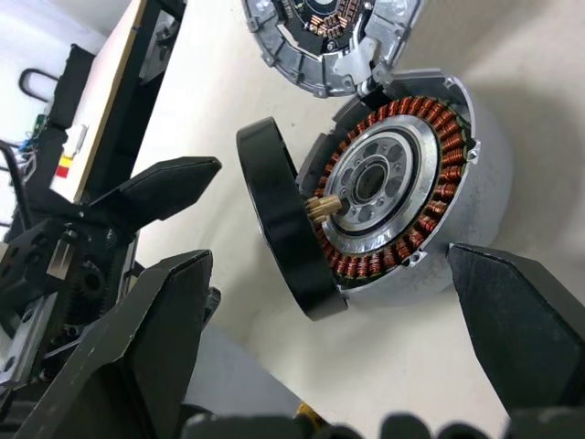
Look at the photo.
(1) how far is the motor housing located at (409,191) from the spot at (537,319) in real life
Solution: 6.3 centimeters.
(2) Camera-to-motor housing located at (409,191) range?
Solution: 12.3 centimeters.
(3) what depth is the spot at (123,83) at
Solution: 90.3 centimeters.
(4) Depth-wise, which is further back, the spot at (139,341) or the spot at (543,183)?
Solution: The spot at (543,183).
